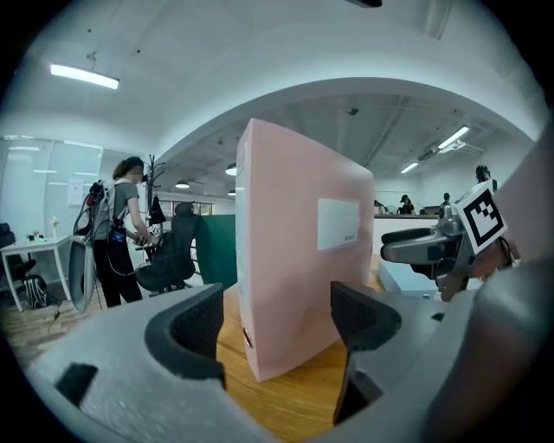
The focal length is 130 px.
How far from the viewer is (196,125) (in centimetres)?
138.7

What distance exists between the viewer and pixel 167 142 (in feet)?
5.770

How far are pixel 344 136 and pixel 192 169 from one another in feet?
19.049

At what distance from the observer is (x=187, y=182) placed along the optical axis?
477.6 centimetres

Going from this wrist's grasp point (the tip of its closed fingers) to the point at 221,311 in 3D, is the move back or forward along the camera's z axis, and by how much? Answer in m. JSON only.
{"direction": "back", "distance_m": 0.038}

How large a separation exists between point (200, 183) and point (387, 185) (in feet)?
27.861

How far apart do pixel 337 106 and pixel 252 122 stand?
374.4 centimetres

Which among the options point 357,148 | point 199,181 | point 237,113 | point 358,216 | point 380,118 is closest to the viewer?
point 358,216

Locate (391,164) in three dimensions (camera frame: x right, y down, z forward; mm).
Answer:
(5156, -2471, 4437)

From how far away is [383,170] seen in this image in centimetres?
479.2

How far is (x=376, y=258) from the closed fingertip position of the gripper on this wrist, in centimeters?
76.8

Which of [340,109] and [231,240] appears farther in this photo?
[340,109]

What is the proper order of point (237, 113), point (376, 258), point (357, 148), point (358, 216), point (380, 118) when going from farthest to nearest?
point (357, 148) → point (380, 118) → point (237, 113) → point (376, 258) → point (358, 216)

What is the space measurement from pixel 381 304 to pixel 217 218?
1283mm

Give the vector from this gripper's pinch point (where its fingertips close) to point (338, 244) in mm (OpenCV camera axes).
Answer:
(52, -30, 8)

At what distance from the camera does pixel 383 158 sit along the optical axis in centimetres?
418.1

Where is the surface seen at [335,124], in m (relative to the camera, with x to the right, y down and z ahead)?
(1.661, -2.693, 2.988)

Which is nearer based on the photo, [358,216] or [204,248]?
[358,216]

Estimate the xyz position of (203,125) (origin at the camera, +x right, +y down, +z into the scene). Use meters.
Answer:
(-0.914, -1.206, 1.312)

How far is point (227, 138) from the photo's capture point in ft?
10.903

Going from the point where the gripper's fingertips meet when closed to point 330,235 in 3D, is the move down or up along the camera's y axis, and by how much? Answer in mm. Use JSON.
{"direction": "up", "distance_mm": 39}

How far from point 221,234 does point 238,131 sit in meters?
3.180

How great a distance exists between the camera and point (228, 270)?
116.4cm

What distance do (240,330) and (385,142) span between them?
5474mm

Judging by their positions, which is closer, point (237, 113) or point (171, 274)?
point (171, 274)

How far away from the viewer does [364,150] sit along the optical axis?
4007mm

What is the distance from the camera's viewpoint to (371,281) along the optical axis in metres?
0.388
